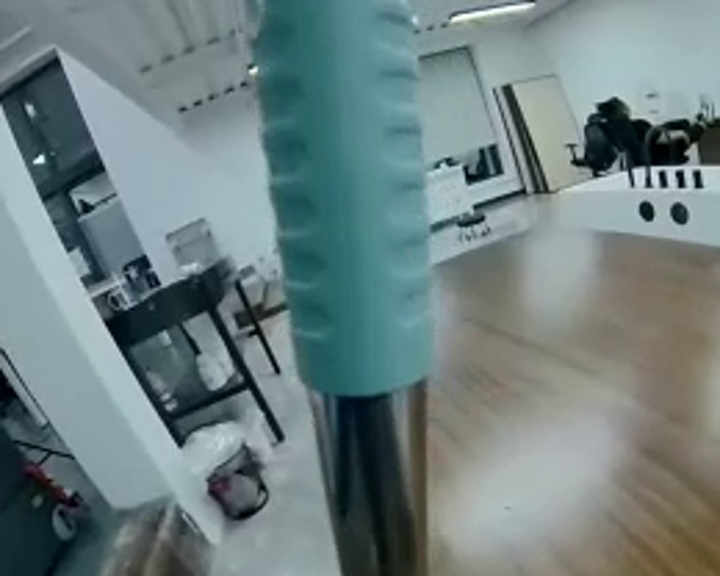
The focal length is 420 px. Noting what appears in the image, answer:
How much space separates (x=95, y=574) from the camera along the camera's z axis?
0.879m

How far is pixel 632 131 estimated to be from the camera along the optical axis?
349.1 cm

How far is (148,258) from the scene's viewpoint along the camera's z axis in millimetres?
6234

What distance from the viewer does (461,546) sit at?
217mm

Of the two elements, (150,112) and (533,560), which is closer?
(533,560)

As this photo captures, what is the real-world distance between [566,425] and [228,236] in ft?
21.370

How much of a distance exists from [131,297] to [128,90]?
3.183 metres

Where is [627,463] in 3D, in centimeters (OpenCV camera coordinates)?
(17.9, 10.6, 23.2)

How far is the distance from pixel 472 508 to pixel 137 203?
6.907 meters

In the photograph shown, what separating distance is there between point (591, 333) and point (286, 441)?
1.758 m

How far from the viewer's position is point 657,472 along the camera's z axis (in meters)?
0.215

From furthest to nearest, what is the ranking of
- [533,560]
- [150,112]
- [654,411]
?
[150,112]
[654,411]
[533,560]

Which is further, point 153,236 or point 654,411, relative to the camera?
point 153,236

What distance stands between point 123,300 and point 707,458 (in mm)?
1940

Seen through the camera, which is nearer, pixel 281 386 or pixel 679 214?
pixel 679 214

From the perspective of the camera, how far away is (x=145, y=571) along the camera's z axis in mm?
858

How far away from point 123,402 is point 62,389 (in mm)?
193

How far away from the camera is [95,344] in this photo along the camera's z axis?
1.151 meters

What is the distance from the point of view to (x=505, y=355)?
43.4 cm

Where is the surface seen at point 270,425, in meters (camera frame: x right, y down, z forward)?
(-0.425, 0.628, 1.844)

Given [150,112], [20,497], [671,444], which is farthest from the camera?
[150,112]

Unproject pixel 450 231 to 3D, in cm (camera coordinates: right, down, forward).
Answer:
(119.3, -77.5, 568.1)

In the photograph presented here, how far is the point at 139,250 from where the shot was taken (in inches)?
251.41
